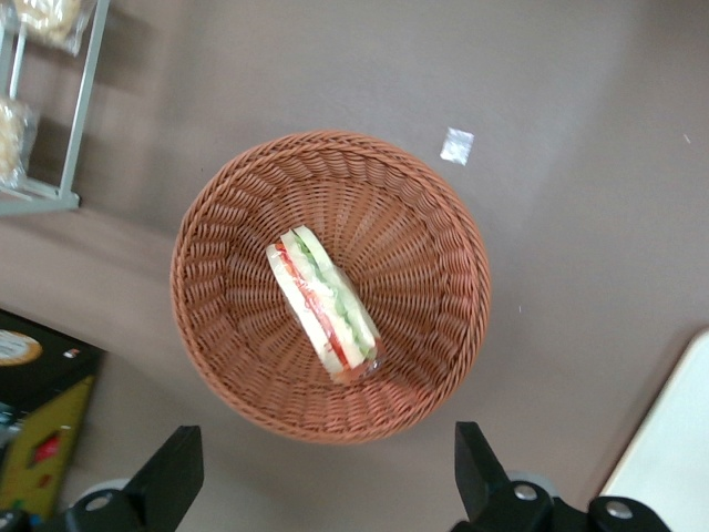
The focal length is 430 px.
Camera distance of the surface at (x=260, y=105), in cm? 41.7 centimetres or so.
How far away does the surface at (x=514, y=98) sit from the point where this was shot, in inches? I'd say 15.9 inches.
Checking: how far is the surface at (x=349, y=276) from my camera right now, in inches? 16.8 inches.
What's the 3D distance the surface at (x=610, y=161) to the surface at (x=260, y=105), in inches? Just about 13.5 inches.
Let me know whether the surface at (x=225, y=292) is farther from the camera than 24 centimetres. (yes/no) Yes
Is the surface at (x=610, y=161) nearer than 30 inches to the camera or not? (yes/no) Yes
